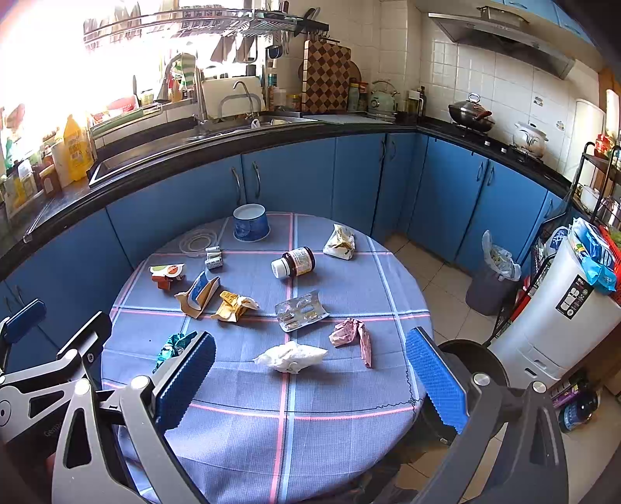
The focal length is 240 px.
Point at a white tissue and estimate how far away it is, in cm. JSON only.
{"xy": [290, 356], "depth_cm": 26.8}
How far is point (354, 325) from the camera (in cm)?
33.4
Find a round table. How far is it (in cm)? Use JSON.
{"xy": [388, 279], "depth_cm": 42.3}
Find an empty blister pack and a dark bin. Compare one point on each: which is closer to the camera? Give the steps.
Empty blister pack: pixel (300, 311), depth ≈ 35.8 cm
Dark bin: pixel (486, 289), depth ≈ 99.2 cm
Comparison: 35.8 < 99.2
Closer: empty blister pack
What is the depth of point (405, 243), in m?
1.54
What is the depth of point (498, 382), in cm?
32.2
